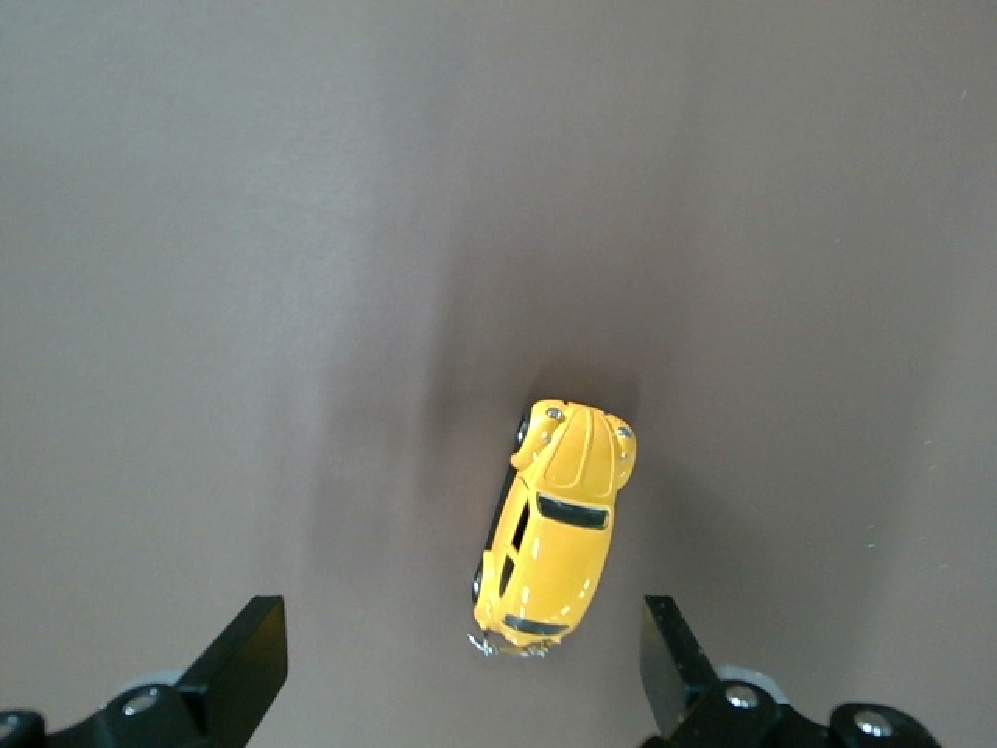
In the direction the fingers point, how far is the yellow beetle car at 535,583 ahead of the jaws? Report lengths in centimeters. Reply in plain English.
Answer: The approach depth from the fingertips to the yellow beetle car at 535,583 is about 6.5 cm.
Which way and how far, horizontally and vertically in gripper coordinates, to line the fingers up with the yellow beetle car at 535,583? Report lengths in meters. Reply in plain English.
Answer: To center the yellow beetle car at 535,583 on the tool axis, the gripper moves 0.022 m to the right and 0.021 m down.
